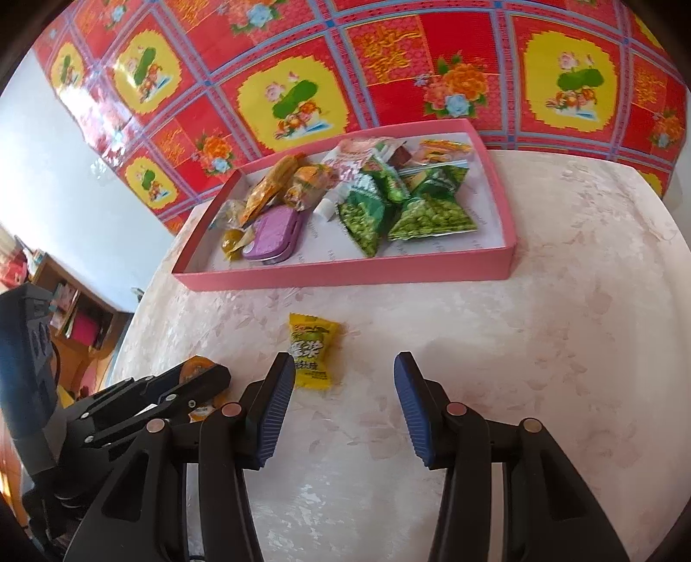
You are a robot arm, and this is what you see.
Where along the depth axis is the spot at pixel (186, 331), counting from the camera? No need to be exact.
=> ~214 millimeters.
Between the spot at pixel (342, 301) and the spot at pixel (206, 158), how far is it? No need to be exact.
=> ~287 millimeters.
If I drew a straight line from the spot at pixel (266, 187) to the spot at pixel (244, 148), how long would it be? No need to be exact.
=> ~110 millimeters.
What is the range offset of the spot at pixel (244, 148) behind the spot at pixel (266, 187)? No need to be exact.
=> ~53 millimeters.
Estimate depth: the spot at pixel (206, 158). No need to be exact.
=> ~290 millimeters.
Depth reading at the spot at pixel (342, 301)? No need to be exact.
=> ~175 millimeters.
